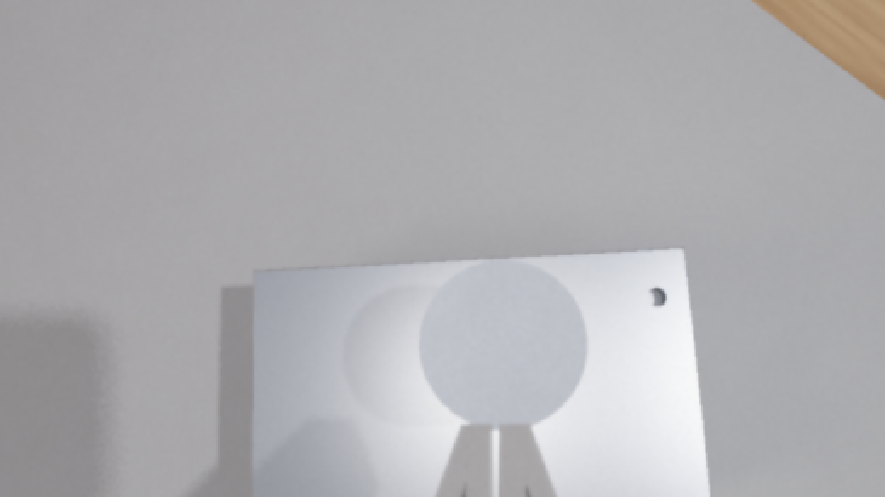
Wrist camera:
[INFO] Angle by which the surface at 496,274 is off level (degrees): 0
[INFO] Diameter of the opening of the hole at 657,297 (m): 0.004
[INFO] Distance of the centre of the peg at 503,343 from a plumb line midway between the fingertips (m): 0.018
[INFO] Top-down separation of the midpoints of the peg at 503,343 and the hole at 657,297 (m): 0.036
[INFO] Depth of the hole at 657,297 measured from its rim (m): 0.005
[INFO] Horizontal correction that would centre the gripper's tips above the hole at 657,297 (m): 0.046
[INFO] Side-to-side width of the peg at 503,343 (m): 0.028
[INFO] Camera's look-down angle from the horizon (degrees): 79
